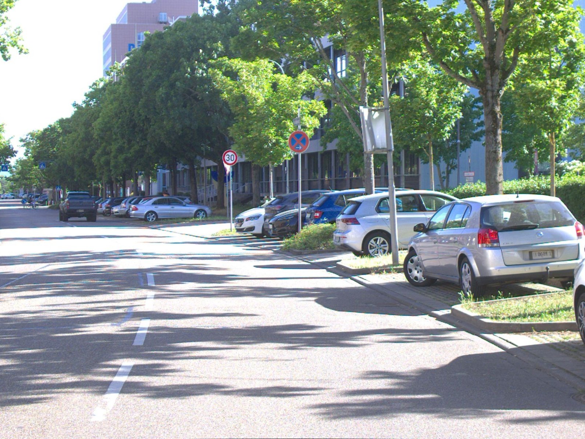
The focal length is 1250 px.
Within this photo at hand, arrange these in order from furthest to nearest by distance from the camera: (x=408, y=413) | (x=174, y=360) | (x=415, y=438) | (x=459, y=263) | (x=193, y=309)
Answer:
(x=459, y=263) → (x=193, y=309) → (x=174, y=360) → (x=408, y=413) → (x=415, y=438)

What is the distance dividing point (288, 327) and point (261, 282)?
289 inches

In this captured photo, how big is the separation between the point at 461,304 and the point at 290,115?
104 ft

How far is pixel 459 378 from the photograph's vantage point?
1081 cm

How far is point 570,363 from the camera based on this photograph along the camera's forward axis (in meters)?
11.6

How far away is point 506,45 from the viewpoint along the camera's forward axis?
24.6 meters

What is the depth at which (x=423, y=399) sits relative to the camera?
31.6 feet

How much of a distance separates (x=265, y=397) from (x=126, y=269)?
1572cm

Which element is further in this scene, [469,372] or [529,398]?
[469,372]

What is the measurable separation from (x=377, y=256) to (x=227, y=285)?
227 inches

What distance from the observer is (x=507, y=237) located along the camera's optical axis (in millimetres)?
17434

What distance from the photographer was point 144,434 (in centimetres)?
816

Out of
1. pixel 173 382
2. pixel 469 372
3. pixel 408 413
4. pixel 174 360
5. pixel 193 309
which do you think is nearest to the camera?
pixel 408 413

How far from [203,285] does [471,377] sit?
10825mm

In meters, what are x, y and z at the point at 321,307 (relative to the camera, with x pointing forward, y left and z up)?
(17.69, -0.41, -1.23)

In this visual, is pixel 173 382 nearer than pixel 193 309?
Yes

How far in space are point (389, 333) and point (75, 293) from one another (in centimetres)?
684

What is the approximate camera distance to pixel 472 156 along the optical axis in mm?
71787

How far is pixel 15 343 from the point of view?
13.3 m

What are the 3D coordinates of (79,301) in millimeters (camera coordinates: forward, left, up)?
(18403, 3122, -1199)

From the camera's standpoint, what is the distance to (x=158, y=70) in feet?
229

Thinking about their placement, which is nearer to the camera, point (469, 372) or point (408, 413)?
point (408, 413)

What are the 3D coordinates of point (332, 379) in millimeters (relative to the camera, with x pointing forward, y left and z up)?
(10648, -344, -1351)
